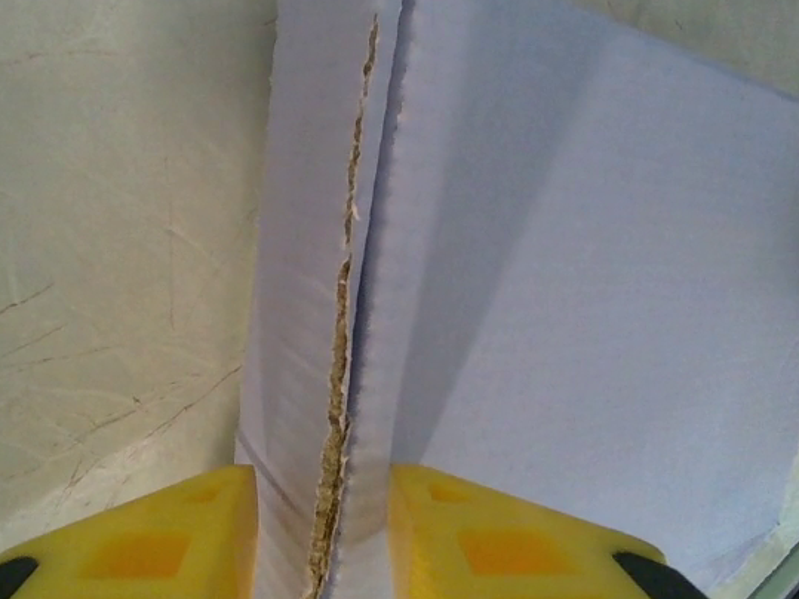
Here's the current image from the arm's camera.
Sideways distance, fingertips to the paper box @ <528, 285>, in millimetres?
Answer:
right: 36mm
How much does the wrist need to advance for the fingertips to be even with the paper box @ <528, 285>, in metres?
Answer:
0.02m
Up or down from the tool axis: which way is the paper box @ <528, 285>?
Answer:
up
